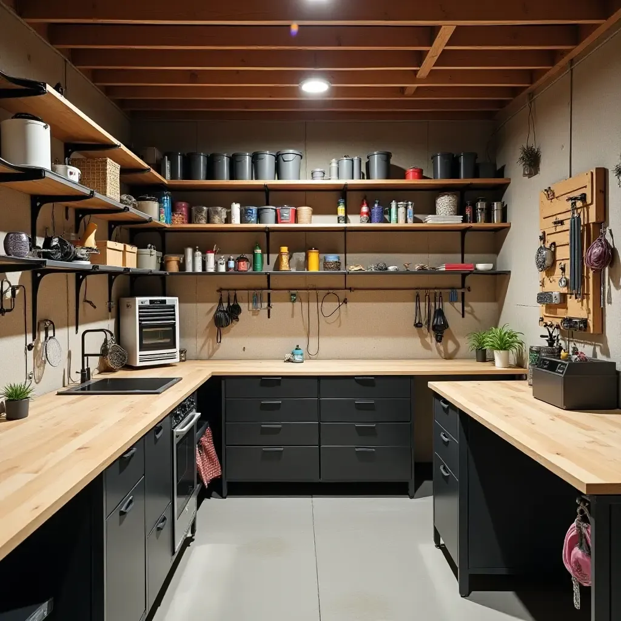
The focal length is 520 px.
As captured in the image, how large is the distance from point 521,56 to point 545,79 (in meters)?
0.32

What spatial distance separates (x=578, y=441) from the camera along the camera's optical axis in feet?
6.16

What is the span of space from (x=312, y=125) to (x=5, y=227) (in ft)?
8.71

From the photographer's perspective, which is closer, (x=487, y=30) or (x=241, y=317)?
(x=487, y=30)

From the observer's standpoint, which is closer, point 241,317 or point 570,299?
point 570,299

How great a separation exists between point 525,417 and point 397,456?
162 centimetres

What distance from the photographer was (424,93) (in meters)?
3.77

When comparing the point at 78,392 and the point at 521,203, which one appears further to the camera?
the point at 521,203

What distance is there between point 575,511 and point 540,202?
6.27 feet

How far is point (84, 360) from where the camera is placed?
323 centimetres

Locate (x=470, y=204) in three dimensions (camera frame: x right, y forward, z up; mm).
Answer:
(1272, 4137, 847)

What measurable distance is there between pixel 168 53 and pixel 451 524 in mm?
3137

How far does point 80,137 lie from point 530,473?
9.64 feet

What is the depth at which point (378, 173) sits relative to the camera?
404 cm

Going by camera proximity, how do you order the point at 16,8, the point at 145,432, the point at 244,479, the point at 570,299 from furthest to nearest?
the point at 244,479
the point at 570,299
the point at 16,8
the point at 145,432

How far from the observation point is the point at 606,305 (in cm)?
269

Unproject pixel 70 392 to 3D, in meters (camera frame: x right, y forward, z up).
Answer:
(-1.29, 2.79, -0.44)

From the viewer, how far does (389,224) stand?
397cm

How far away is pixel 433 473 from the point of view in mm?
3098

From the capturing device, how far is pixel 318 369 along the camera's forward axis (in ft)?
12.4

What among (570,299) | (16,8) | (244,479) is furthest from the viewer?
(244,479)

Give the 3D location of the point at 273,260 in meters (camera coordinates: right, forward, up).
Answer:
(-0.31, 4.34, 0.42)

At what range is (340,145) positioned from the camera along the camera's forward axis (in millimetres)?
4336
